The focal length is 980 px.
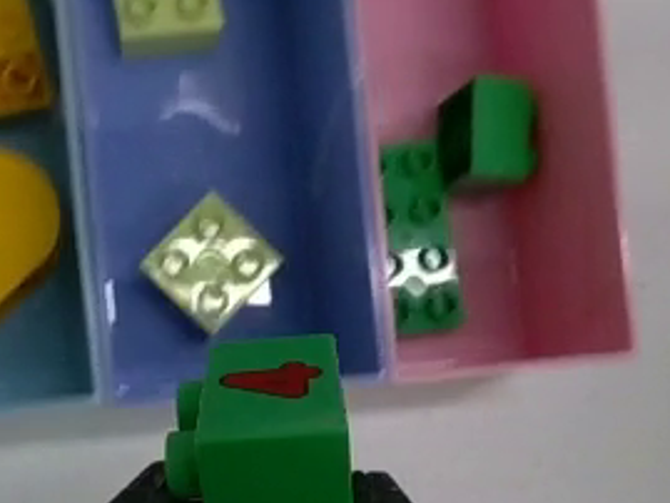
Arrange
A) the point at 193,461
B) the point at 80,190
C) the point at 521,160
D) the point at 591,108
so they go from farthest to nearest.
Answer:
the point at 521,160
the point at 591,108
the point at 80,190
the point at 193,461

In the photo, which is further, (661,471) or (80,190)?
(661,471)

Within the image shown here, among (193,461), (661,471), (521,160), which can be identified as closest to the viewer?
(193,461)

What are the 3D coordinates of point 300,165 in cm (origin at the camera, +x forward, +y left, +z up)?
(32.6, 1.2, 2.7)

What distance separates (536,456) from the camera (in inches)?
13.46

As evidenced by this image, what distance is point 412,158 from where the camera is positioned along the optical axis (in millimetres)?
326

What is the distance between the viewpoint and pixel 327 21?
28.7cm

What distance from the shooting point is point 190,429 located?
0.138 m

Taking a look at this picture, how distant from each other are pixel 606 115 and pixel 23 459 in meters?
0.204

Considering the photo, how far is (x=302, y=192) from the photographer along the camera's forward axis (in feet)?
1.064

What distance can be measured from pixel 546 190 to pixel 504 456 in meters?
0.094

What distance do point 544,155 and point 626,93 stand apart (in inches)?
2.72

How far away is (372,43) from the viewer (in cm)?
34.6

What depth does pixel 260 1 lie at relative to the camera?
33.7 centimetres

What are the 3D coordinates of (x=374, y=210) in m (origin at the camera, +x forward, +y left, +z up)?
(0.264, -0.010, 0.010)

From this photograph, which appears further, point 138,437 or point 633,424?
point 633,424

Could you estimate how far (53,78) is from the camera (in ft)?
0.996

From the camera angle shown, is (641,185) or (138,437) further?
(641,185)

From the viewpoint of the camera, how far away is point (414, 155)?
1.073ft

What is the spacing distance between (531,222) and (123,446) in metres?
0.154

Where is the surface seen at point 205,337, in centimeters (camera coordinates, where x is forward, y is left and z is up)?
(31.5, 4.2, -2.8)

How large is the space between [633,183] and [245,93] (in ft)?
0.479

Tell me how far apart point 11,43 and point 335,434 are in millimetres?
215
